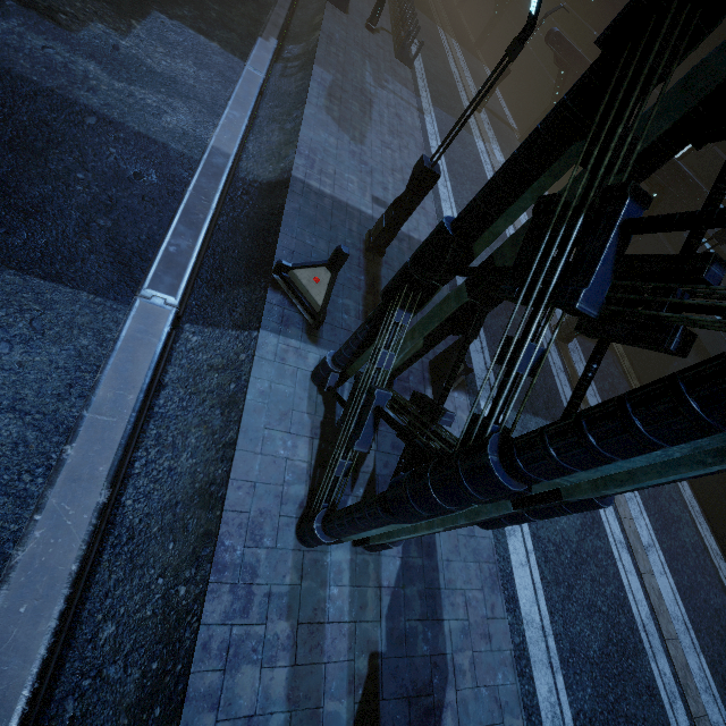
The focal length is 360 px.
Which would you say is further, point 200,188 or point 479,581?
point 200,188

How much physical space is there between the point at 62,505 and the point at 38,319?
3253 millimetres

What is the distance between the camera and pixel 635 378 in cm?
1436

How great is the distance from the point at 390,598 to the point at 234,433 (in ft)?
11.2

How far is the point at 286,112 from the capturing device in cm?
1200

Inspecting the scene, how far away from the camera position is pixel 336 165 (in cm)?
1070

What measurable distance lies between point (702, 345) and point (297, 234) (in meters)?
14.4

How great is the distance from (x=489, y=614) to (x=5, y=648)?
20.9ft

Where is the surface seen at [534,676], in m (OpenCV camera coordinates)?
(2.82, 5.15, 5.96)

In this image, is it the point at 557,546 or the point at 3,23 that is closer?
the point at 557,546

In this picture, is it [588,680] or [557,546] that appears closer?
[588,680]

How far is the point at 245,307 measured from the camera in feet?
23.6

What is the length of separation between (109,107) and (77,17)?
3.61 metres

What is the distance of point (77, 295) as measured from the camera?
6.30 meters

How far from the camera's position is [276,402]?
6.01m

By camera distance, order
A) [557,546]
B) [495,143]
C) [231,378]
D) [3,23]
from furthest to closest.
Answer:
1. [495,143]
2. [3,23]
3. [557,546]
4. [231,378]

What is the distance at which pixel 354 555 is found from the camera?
214 inches

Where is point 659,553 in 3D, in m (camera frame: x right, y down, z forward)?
(7.70, 4.93, 9.42)

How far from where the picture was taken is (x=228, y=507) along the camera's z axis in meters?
4.90

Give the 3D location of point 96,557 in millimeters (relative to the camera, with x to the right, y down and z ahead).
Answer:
(-3509, 2567, 4789)

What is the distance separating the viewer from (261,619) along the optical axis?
176 inches

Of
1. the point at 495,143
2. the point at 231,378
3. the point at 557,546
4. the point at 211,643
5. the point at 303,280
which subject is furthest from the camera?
the point at 495,143

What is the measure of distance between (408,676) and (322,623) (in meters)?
1.48
